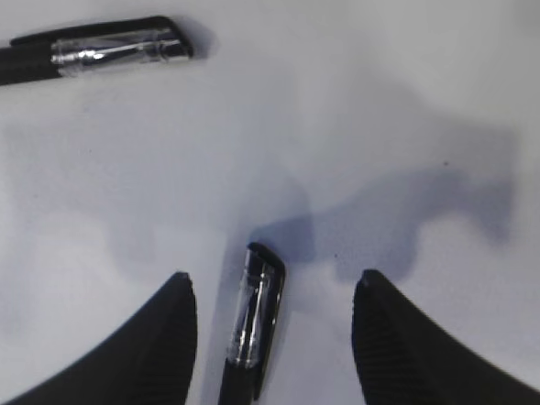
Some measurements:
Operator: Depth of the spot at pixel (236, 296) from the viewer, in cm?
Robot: About 14.4 cm from the camera.
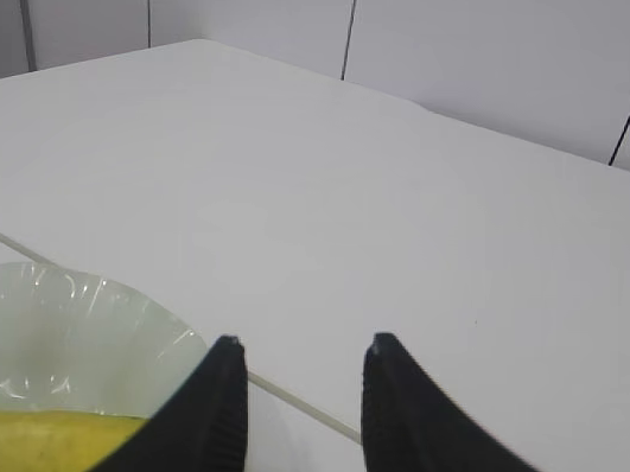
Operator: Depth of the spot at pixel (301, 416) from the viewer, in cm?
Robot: About 33.5 cm from the camera.
